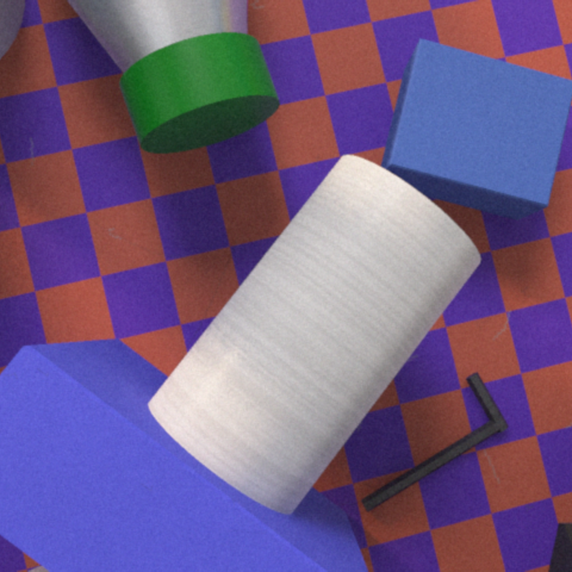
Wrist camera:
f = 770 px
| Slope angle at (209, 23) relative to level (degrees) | 32 |
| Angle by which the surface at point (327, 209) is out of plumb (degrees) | 42 |
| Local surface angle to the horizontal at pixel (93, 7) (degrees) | 59 |
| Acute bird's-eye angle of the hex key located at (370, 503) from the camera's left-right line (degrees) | 30 |
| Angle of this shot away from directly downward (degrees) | 3 |
